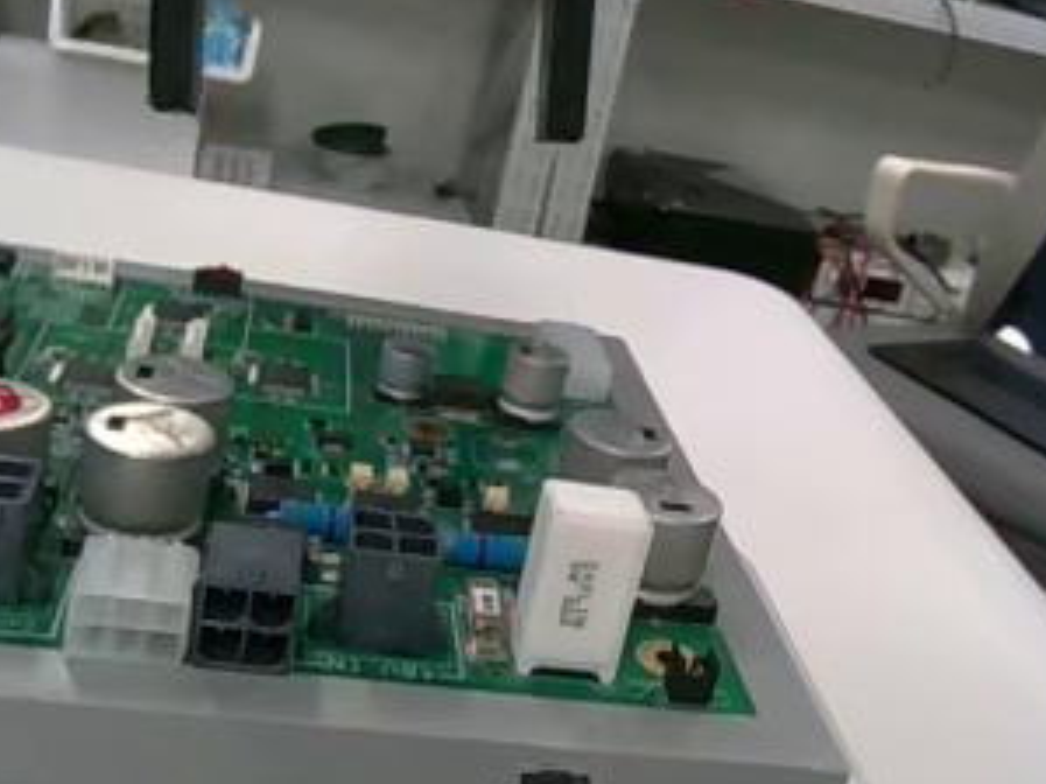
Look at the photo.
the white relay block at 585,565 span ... 2.5 centimeters
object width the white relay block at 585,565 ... 1.5 centimeters
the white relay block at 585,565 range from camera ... 17.7 centimeters
